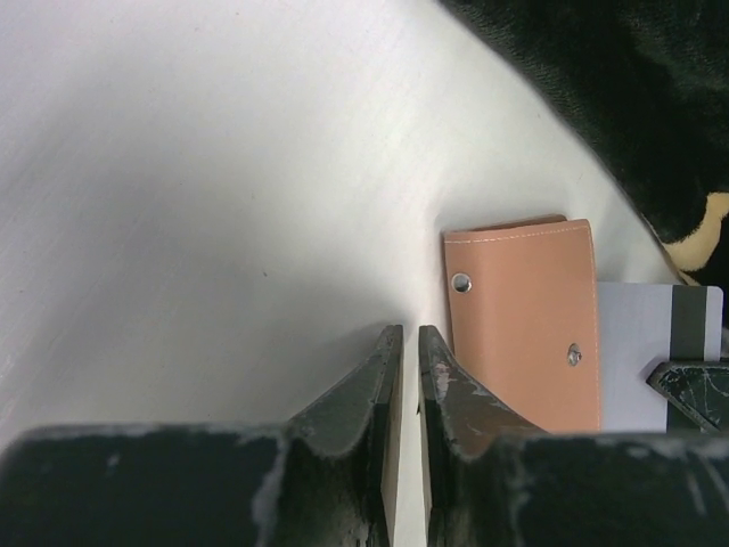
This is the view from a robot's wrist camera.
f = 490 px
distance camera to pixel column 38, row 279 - 100 mm
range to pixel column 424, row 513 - 161 mm
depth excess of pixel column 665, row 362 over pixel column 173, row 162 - 78 mm
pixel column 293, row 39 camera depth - 127 mm
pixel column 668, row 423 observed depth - 192 mm
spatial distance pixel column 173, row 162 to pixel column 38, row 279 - 35 mm
